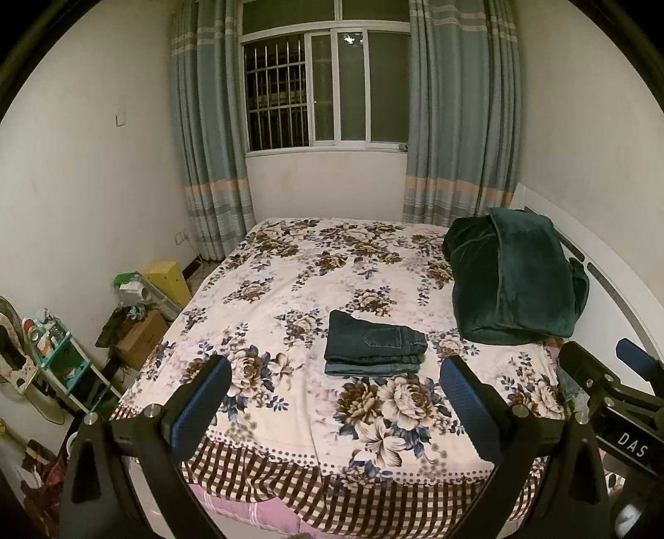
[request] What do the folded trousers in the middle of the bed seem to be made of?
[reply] They seem to be made of denim.
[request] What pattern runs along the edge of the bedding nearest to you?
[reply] It has a brown and white checked pattern.
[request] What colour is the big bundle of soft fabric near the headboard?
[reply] Dark green
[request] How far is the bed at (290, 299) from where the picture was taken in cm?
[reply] 101.4 centimeters
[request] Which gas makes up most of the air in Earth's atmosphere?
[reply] Nitrogen
